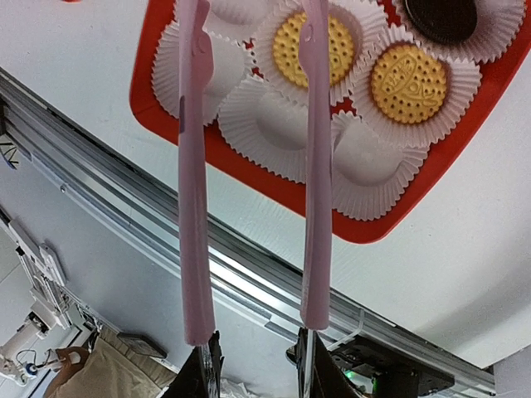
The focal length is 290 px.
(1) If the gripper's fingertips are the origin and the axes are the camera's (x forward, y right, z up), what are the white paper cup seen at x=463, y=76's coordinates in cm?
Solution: 2.5, 11.2, 11.9
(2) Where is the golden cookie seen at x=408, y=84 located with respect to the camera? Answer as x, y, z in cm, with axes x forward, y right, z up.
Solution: 14.3, 8.8, 6.7
